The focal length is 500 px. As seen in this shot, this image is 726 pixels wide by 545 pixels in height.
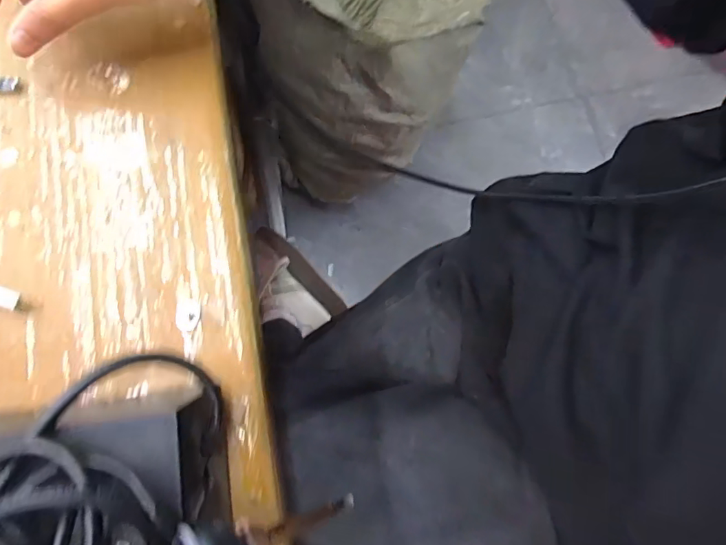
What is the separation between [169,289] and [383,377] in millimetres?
228

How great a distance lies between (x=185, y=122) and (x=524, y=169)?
98.6 centimetres

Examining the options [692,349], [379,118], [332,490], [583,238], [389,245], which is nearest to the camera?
[692,349]

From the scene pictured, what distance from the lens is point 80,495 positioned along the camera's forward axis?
0.15 meters

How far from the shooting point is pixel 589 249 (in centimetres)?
38.7

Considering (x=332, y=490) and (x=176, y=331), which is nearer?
(x=176, y=331)

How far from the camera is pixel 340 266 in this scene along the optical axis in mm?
1049

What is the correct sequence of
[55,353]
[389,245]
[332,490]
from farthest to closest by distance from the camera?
[389,245]
[332,490]
[55,353]

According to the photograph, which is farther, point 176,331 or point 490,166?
point 490,166

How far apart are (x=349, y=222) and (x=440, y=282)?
0.66m

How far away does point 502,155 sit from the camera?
1.14 m

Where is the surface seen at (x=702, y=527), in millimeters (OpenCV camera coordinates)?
(167, 126, 262)

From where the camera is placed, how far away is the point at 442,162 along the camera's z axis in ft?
3.68

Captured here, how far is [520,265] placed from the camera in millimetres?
416

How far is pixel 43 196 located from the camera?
0.823 ft

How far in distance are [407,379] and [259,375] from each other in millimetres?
211

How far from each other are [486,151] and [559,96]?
23.8 cm

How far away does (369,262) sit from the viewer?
106.8 centimetres

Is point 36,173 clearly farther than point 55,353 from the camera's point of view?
Yes

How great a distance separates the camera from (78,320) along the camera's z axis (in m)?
0.23

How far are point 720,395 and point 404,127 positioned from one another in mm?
683

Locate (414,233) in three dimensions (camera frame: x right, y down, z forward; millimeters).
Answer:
(112, -85, 1112)

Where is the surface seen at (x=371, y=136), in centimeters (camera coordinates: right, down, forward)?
(1.3, -23.8, 86.9)
